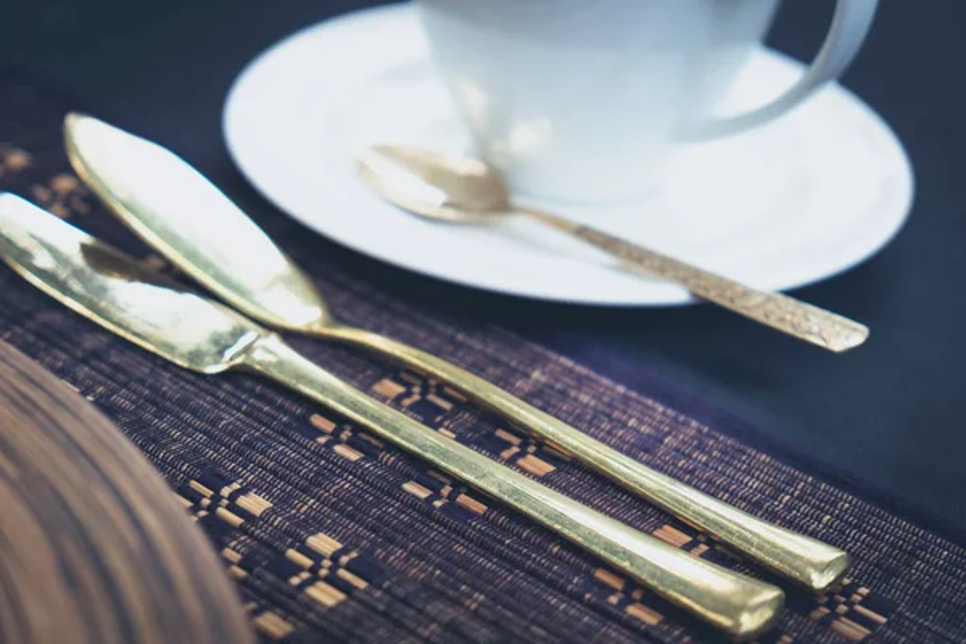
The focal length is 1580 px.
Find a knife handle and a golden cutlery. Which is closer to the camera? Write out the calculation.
Knife handle: at (540, 503), depth ≈ 27.9 cm
Golden cutlery: at (303, 308), depth ≈ 32.5 cm
Depths: 27.9 < 32.5
Answer: knife handle
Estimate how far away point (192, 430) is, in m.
0.297
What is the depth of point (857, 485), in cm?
30.1
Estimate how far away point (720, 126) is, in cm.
37.0
